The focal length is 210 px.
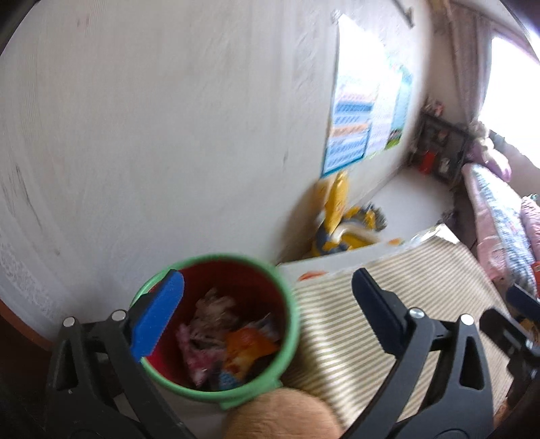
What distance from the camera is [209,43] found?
0.845ft

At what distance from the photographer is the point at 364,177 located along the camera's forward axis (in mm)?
1099

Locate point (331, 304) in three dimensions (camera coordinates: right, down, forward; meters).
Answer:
(0.102, 0.149, 0.304)

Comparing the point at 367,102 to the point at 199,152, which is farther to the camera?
the point at 367,102

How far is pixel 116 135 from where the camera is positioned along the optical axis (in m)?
0.245

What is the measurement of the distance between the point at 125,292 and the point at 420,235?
75.3cm

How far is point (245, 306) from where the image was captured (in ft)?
1.268

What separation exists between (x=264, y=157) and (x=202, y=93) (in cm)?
23.0

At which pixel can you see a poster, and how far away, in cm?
(365,124), 80.0 cm

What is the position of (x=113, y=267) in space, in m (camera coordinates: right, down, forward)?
(-0.328, 0.116, 0.340)

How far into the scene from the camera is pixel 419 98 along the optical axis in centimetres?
142.8

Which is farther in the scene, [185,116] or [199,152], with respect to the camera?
[199,152]

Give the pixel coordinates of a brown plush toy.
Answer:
(279, 415)

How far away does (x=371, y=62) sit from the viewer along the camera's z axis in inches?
23.55

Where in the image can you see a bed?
(499, 220)

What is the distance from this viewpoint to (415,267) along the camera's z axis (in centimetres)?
35.7

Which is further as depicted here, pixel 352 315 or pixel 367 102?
pixel 367 102

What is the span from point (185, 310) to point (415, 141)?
8.517 feet

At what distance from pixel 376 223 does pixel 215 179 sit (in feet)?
3.256

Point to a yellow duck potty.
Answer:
(341, 216)

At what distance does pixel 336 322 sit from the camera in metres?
0.276
